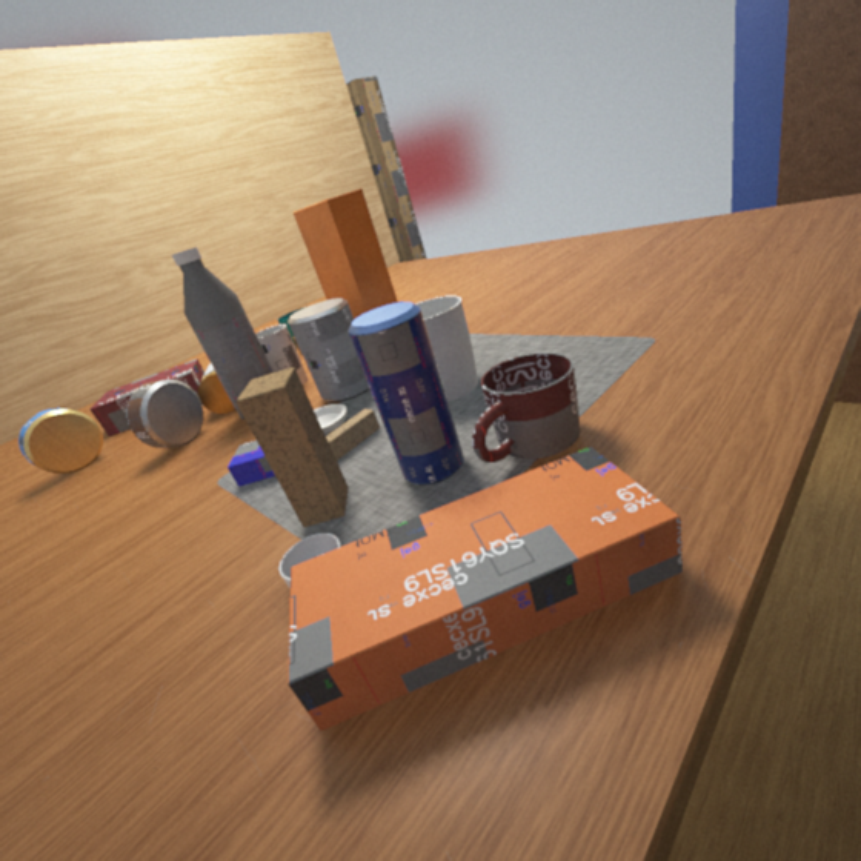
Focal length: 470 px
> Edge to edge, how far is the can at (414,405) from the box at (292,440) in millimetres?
49
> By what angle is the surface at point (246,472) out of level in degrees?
90
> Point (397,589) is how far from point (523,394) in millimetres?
166
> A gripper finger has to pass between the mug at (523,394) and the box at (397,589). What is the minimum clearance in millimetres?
49
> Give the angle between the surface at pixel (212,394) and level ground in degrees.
90
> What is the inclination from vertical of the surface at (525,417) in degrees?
1
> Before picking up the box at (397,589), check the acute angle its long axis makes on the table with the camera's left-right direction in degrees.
15
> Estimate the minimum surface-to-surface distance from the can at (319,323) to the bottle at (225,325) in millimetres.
63
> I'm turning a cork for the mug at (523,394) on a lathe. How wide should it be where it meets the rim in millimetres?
68
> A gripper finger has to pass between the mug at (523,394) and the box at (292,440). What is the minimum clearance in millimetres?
110
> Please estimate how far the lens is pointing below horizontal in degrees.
27
